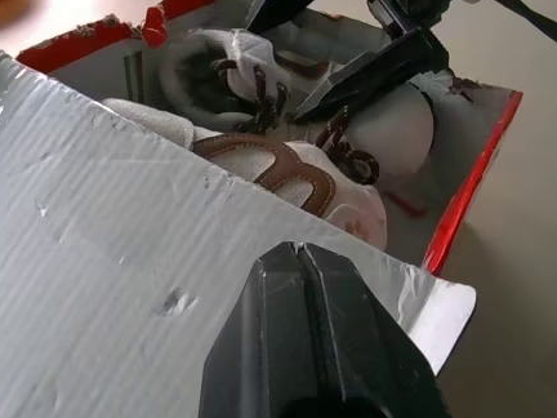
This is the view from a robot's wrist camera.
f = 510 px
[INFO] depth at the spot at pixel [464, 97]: 212 mm
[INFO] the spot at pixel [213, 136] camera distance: 156 mm
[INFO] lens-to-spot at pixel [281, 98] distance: 219 mm
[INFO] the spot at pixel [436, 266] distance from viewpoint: 124 mm
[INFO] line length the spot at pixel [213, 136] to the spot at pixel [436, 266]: 75 mm
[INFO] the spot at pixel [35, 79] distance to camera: 153 mm
